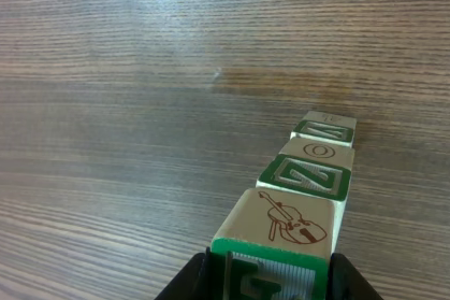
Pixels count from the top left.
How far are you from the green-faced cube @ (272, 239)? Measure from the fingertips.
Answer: 0.5 inches
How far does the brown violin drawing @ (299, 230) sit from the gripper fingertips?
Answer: 0.5 inches
